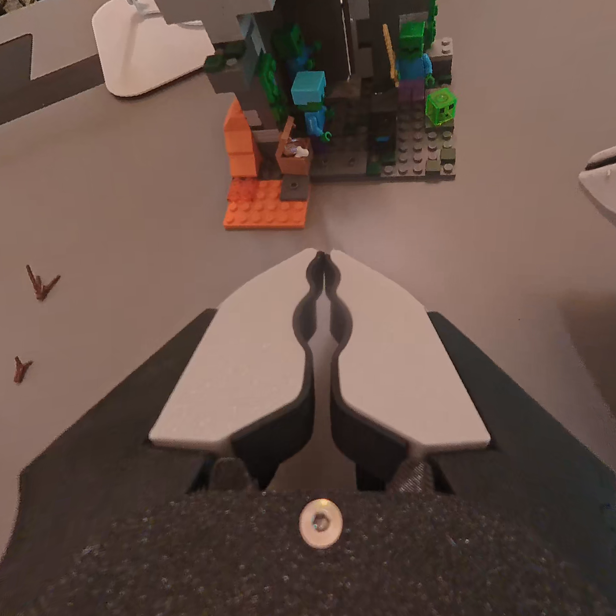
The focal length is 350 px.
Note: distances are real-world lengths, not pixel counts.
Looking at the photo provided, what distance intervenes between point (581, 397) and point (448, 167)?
0.408 feet

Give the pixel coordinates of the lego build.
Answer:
(330, 49)

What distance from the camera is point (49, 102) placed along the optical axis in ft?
0.965

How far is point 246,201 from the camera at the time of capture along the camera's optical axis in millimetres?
206

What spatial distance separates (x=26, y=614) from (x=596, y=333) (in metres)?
0.184

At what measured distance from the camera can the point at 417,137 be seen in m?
0.193

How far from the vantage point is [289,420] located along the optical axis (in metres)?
0.071

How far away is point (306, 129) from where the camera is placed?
0.622 ft

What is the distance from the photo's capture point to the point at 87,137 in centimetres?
26.6

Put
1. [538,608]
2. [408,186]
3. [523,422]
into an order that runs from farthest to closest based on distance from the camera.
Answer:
[408,186], [523,422], [538,608]

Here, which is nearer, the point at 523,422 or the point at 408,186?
the point at 523,422

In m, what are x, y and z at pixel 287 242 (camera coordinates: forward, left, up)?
(0.194, 0.011, 0.038)

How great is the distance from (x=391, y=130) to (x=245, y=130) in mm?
81

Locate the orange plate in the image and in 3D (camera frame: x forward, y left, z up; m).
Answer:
[266,206], at (0.202, 0.023, 0.060)

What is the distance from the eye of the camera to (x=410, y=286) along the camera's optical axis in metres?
0.169

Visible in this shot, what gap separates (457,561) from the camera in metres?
0.048

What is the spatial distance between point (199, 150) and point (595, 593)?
263 mm

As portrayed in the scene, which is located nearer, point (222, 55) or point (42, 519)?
point (42, 519)

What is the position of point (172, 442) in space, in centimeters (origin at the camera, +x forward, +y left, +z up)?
(6.7, 2.4, -2.3)
